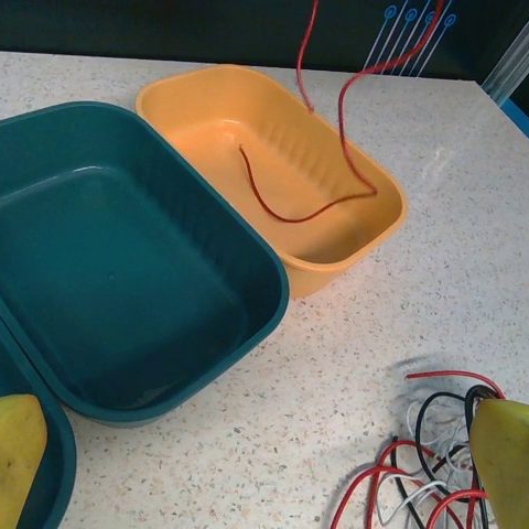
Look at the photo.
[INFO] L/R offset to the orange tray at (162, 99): Left: 9.0 centimetres.
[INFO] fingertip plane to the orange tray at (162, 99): 35.6 centimetres.
